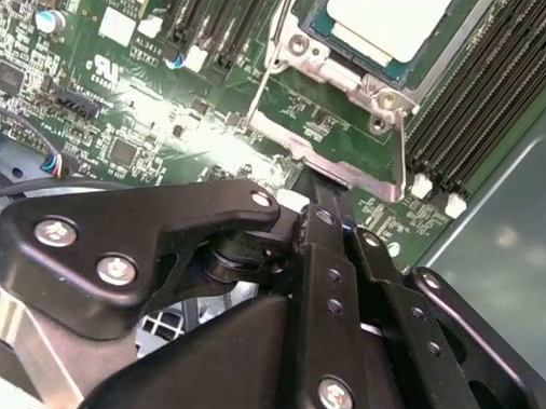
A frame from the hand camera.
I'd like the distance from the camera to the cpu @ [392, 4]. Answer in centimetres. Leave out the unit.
17.2
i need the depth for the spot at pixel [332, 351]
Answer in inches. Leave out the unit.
2.7
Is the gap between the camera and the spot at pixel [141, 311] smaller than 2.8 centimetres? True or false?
false
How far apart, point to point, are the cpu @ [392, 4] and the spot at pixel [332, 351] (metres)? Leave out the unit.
0.152
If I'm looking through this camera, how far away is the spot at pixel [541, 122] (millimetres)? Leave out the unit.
196
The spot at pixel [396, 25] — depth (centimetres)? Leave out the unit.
17.5
